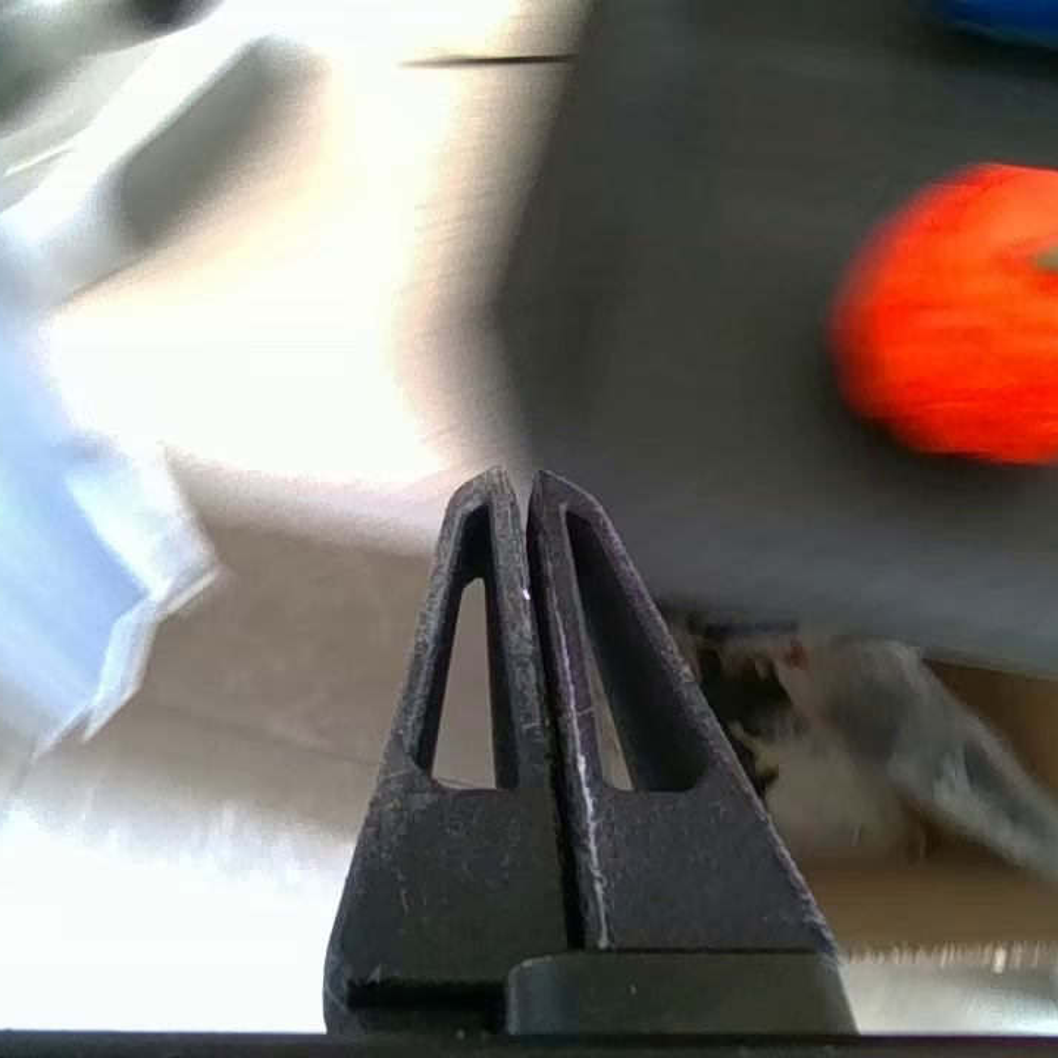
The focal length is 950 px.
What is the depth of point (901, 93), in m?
0.34
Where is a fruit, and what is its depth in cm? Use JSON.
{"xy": [1021, 303], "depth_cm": 23.1}
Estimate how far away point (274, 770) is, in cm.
114.3
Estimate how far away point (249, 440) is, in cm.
30.6
